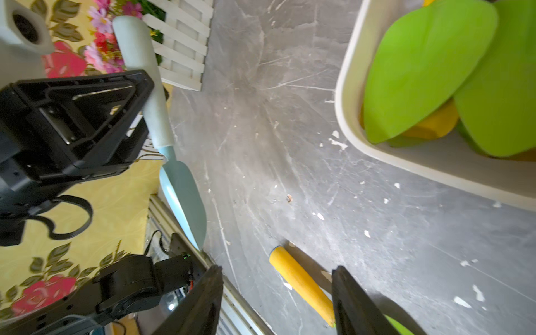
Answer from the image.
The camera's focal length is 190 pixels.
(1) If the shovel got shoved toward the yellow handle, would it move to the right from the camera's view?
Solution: yes
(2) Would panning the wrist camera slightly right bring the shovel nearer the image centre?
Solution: no
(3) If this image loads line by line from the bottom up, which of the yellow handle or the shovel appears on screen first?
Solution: the yellow handle
